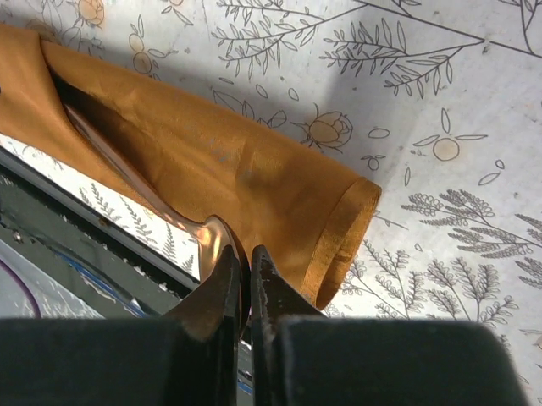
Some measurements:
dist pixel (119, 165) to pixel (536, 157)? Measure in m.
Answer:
Approximately 0.196 metres.
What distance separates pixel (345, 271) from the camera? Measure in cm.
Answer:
Approximately 17.5 centimetres.
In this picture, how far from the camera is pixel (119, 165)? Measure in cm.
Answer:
Approximately 20.9 centimetres.
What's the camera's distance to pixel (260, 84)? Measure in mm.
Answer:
Approximately 165 millimetres.
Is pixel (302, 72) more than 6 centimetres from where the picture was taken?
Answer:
Yes.
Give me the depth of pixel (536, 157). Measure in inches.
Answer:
Approximately 5.2 inches.
